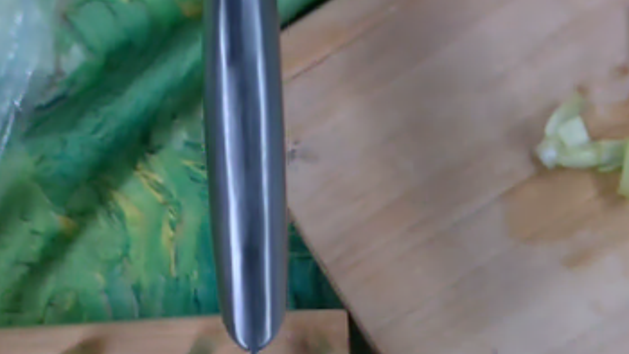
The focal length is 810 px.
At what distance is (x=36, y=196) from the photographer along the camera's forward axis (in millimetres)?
307

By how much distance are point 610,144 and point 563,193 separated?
0.03 meters

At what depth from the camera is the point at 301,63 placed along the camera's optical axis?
317 millimetres

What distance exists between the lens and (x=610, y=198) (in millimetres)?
324

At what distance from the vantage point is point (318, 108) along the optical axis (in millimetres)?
316

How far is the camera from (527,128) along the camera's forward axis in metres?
0.32

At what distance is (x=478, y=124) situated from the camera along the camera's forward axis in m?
0.32

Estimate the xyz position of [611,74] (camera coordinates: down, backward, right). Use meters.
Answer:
(-0.039, -0.326, 0.115)

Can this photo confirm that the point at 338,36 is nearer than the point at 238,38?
No

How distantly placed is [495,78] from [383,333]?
0.11m

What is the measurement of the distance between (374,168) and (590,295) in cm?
9.8

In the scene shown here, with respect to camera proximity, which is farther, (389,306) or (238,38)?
(389,306)

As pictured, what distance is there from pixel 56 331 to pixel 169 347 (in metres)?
0.04

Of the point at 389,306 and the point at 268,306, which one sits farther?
the point at 389,306

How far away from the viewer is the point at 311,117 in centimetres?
31.6

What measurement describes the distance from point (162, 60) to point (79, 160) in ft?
0.16

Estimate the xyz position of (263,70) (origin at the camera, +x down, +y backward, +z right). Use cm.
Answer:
(-2.0, -15.7, -1.0)

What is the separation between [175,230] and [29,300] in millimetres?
65

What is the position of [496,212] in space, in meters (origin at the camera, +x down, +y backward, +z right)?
(0.014, -0.319, 0.071)

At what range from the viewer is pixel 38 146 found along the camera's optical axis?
0.30 m

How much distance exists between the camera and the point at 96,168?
0.31 meters
